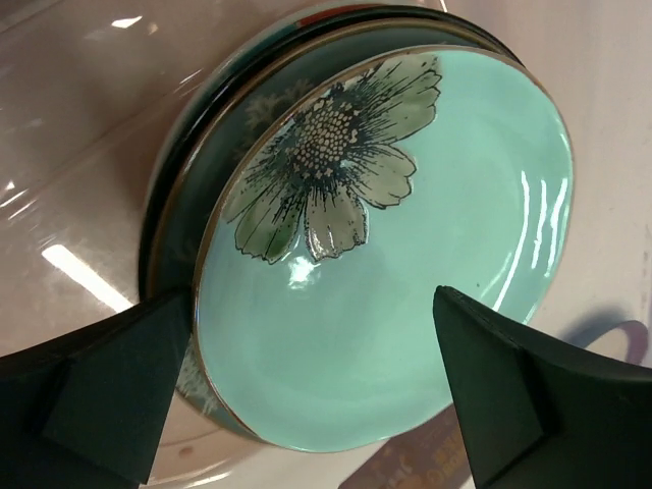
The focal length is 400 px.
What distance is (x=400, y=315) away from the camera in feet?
0.621

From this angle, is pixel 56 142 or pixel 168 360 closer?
pixel 168 360

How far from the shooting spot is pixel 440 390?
0.208 metres

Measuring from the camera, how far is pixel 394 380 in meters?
0.198

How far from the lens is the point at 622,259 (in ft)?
1.275

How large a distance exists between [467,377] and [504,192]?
99 millimetres

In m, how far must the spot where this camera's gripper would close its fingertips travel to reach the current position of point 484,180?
0.091

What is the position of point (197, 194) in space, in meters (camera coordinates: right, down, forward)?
(-0.042, -0.018, 0.127)

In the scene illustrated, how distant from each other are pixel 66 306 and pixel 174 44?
128 millimetres

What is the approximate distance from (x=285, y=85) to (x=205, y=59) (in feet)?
0.225

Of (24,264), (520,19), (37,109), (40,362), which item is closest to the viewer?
(40,362)

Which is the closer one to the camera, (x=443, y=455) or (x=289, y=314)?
(x=289, y=314)

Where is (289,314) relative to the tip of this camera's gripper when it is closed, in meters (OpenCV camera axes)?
(-0.010, 0.010, 0.015)

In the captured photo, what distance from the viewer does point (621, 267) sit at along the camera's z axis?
15.57 inches

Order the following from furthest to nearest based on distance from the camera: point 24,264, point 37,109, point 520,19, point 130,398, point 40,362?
1. point 520,19
2. point 24,264
3. point 37,109
4. point 130,398
5. point 40,362

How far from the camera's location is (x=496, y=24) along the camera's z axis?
0.218 metres

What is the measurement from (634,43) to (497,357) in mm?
294

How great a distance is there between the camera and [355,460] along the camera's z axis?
33.4cm

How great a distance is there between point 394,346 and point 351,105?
0.383 ft

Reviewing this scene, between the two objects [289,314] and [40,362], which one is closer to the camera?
[40,362]

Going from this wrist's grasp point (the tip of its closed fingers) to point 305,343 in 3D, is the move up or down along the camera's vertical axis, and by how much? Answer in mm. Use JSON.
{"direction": "down", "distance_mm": 24}

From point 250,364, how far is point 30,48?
0.142 metres

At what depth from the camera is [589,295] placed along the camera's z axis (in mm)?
391

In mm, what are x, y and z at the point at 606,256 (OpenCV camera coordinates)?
(264, 6, 373)

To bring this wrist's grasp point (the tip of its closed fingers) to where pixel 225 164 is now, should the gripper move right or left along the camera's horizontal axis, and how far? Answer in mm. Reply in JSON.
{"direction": "left", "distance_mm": 26}

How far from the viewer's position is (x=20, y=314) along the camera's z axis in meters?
0.178

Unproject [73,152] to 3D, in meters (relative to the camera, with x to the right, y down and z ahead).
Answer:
(-0.104, -0.040, 0.161)
